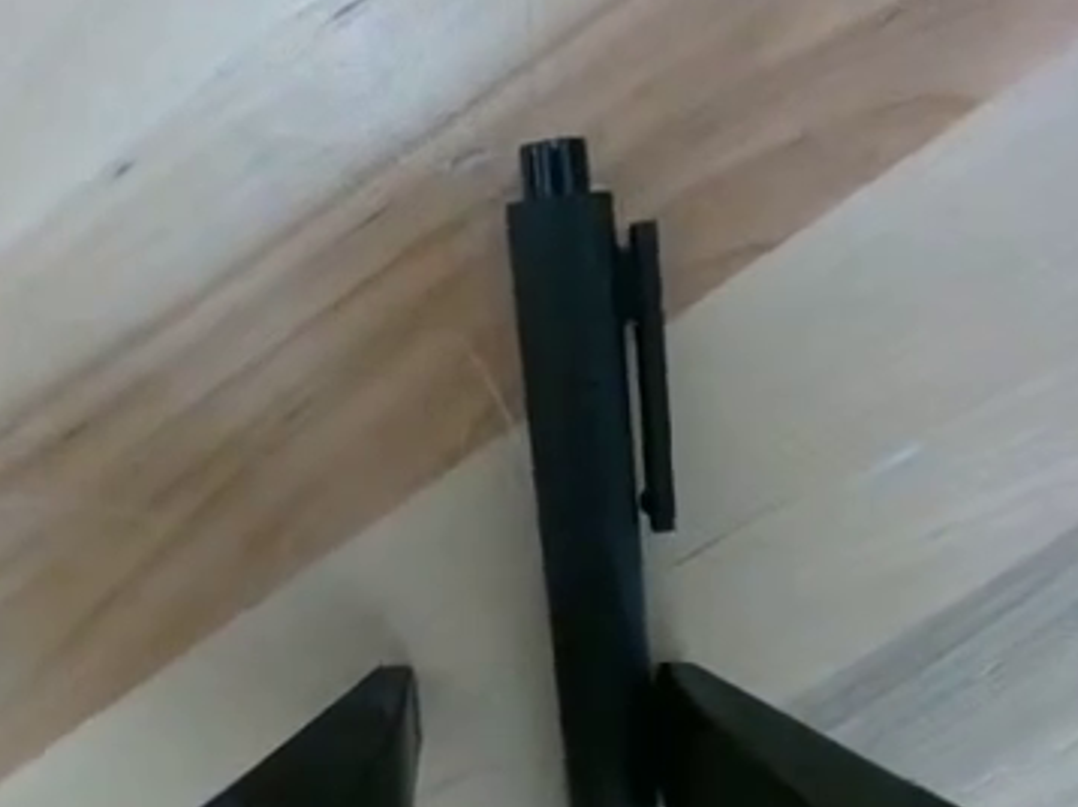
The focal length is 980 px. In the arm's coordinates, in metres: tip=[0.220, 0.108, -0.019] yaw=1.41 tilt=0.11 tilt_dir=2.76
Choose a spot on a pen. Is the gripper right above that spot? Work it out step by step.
Pen: pixel (588, 591)
Going straight down, the gripper lands at: (530, 710)
Gap right in the picture: about 0.004 m
Gap up in the picture: about 0.017 m
Picture right, in the arm's axes = (cos(yaw), sin(yaw)) = (cos(1.41), sin(1.41)) = (0.160, 0.987)
Picture up, in the arm's axes = (-sin(yaw), cos(yaw)) = (-0.987, 0.160)
Move = gap right * picture right + gap up * picture up = 0.004 * (0.160, 0.987) + 0.017 * (-0.987, 0.160) = (-0.016, 0.007) m
Target = tip + move = (0.220, 0.108) + (-0.016, 0.007) = (0.204, 0.115) m
Length of the move = sqrt((-0.016)^2 + 0.007^2) = 0.017 m
Lined up (within 0.02 m)? 0.017 < 0.02, so yes
